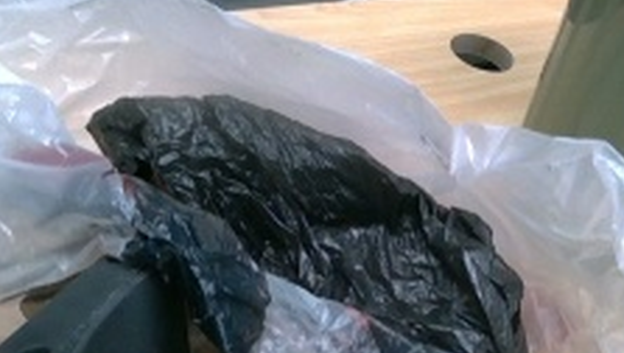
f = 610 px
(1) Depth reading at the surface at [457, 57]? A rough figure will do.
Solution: 47cm
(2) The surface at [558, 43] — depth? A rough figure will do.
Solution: 29cm
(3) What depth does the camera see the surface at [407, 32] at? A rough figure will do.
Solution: 46cm
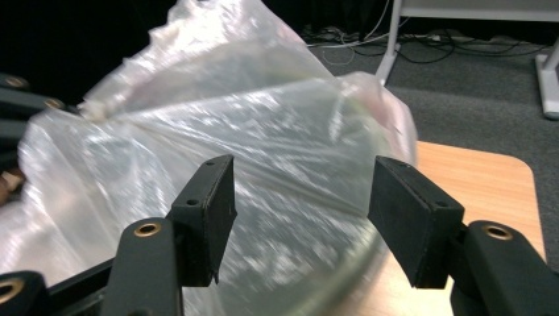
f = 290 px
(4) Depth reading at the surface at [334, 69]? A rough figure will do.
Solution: 172cm
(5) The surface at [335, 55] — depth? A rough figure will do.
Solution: 182cm
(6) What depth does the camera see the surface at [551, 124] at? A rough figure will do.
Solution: 120cm
